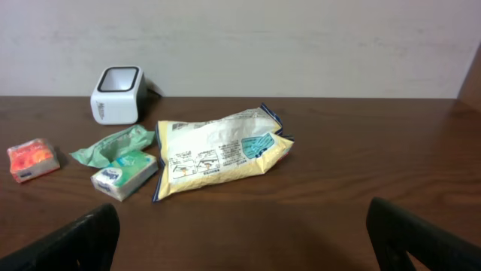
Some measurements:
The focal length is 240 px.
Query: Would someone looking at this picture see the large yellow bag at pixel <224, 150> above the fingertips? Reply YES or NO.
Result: YES.
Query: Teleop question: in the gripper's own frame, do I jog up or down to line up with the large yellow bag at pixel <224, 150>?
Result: down
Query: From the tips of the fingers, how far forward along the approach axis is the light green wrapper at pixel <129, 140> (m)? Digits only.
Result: 0.280
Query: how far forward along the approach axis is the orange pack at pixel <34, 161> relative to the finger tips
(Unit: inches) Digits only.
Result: 8.8
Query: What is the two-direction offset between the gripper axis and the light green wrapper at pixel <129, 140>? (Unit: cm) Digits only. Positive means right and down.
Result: (-17.7, 10.0)
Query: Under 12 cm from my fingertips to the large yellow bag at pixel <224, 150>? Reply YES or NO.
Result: NO.
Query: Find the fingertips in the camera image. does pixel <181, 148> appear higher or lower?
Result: Higher.
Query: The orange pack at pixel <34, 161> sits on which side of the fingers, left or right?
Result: left
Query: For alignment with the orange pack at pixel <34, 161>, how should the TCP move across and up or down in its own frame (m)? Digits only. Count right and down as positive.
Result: (-0.292, 0.106)
